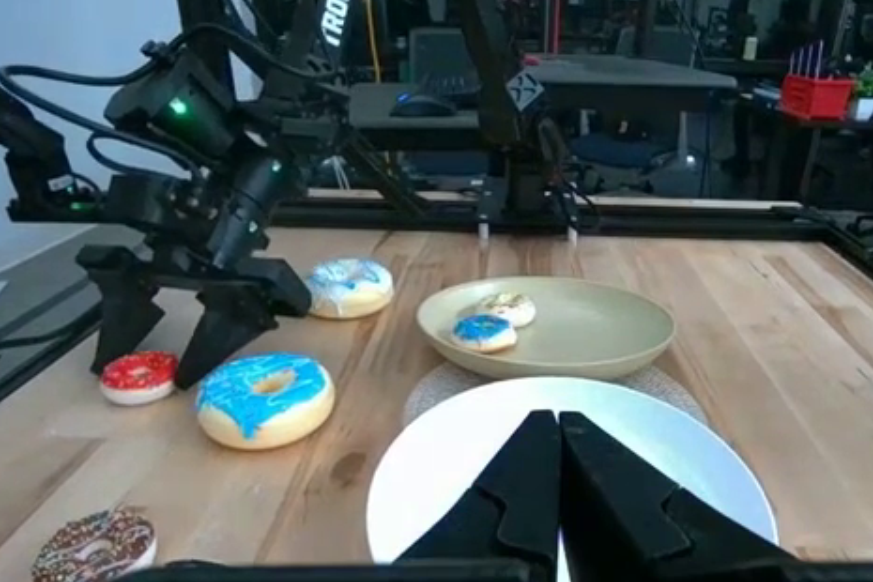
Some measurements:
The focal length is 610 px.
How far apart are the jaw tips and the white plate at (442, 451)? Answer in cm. 23.5
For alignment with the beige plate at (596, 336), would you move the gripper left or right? right
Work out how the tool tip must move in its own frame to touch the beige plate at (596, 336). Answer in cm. 6.1 right, 11.9 down, 35.8 forward
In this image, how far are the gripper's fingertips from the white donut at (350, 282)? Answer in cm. 44.8
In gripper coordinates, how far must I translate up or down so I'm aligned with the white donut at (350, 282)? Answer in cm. 9.0 down
